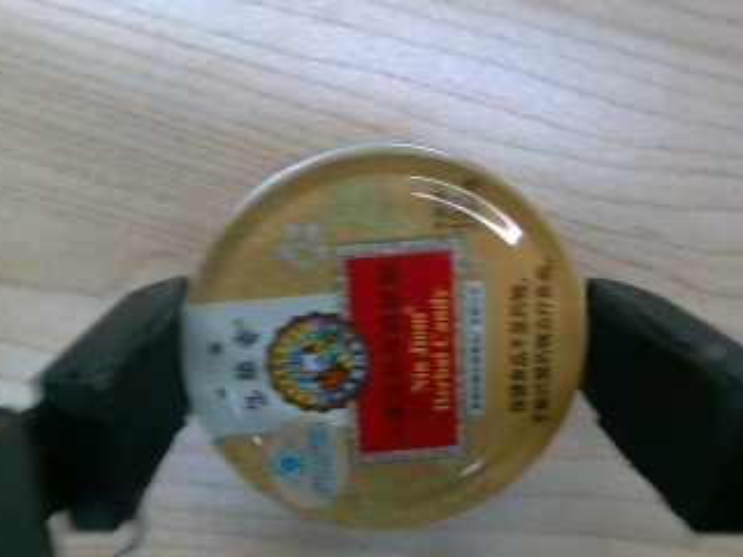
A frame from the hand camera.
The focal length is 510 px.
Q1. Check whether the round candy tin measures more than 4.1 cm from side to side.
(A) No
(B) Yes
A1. B

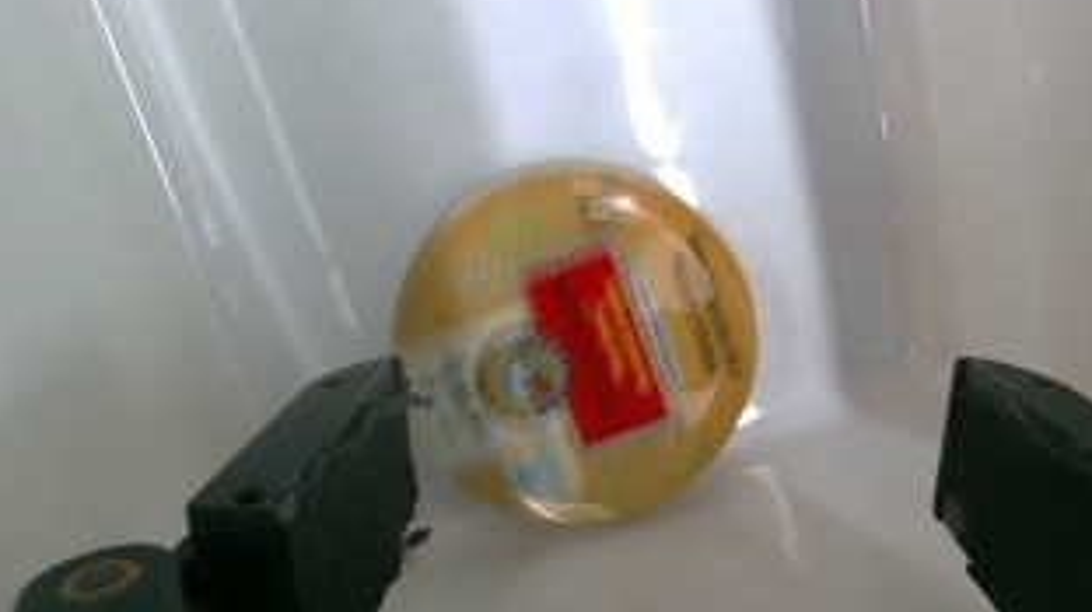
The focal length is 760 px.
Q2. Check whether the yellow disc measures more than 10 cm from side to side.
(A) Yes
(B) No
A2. B

